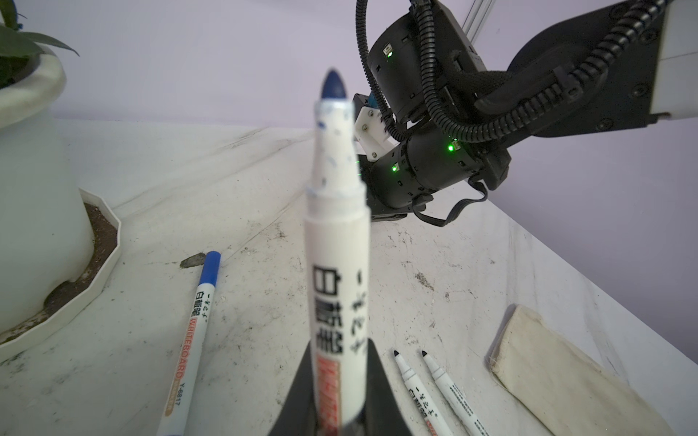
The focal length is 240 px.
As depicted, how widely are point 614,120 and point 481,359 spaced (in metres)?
0.229

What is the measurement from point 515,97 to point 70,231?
0.305 m

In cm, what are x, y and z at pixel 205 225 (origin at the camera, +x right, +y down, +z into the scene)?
(-15.3, 1.1, 27.3)

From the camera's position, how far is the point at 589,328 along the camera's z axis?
346mm

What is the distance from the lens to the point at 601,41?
117mm

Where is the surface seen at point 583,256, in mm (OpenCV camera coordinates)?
(479, 78, 489)

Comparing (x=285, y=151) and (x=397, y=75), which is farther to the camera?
(x=285, y=151)

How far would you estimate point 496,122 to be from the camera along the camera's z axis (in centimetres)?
14.5

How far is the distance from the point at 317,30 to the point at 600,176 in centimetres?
57.4

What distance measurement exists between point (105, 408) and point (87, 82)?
36.6 cm

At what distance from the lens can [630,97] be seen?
0.121 m

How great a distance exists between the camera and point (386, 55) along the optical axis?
192 mm

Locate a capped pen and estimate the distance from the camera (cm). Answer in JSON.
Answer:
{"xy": [191, 340], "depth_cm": 18.0}

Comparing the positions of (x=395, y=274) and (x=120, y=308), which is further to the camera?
(x=395, y=274)

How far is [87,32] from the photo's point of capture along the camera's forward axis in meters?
0.292

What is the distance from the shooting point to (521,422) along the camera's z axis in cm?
22.4

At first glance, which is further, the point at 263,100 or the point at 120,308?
the point at 263,100

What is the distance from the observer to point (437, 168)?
0.630 feet
